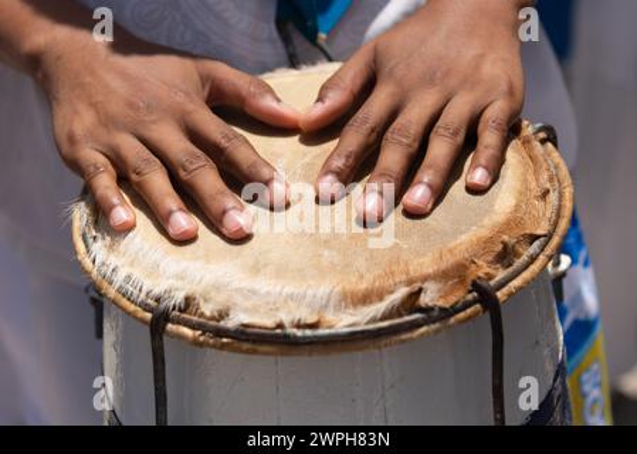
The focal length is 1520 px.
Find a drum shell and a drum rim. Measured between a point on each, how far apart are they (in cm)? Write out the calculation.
Drum shell: pixel (342, 379), depth ~ 90.9 cm
Drum rim: pixel (353, 332), depth ~ 88.9 cm
Offset across the image ~ 3.0 cm
Depth offset = 90.9 - 88.9 = 2.0 cm
Total distance = sqrt(offset across the image**2 + depth offset**2) = sqrt(3.0**2 + 2.0**2) = 3.6 cm
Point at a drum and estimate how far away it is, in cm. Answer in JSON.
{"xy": [341, 300], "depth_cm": 90.3}
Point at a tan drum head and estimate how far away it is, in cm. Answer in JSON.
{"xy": [334, 253], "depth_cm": 92.8}
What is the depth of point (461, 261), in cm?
92.0
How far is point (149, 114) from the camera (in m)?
0.997
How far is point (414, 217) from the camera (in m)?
0.946
